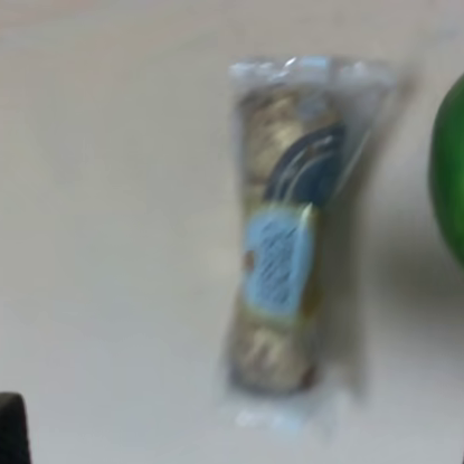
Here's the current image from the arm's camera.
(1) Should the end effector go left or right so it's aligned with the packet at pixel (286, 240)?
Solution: right
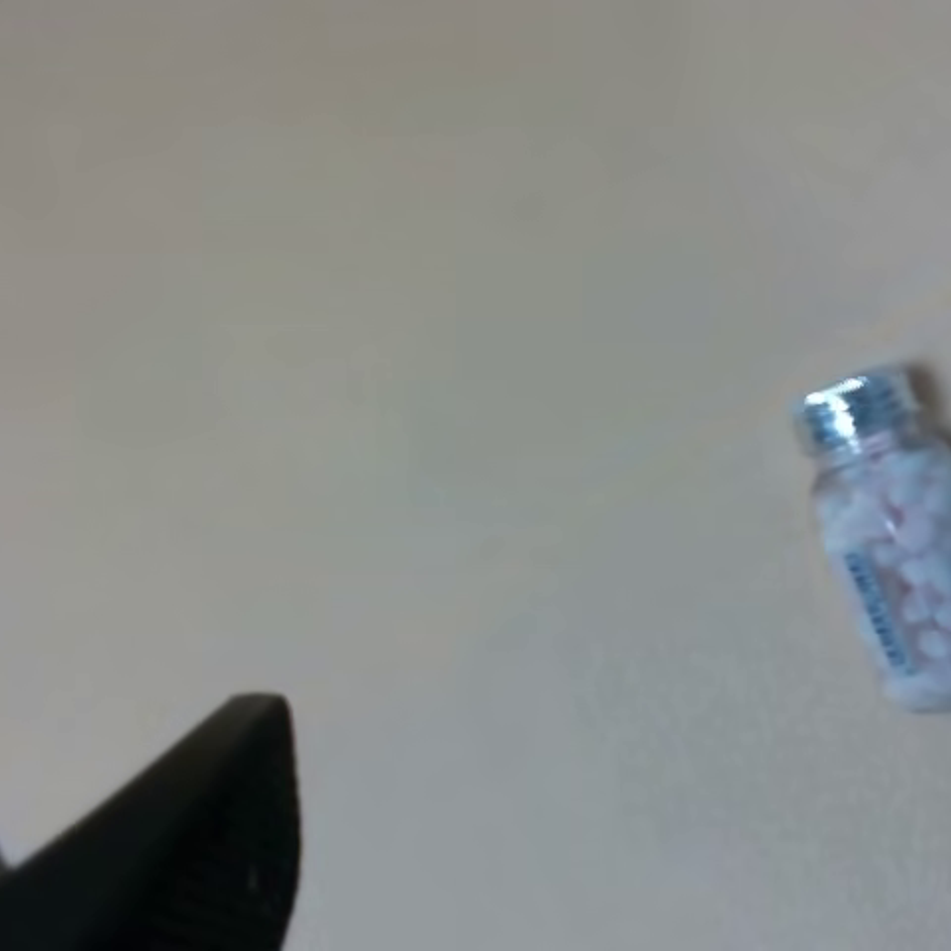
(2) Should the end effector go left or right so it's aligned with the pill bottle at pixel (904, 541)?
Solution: right
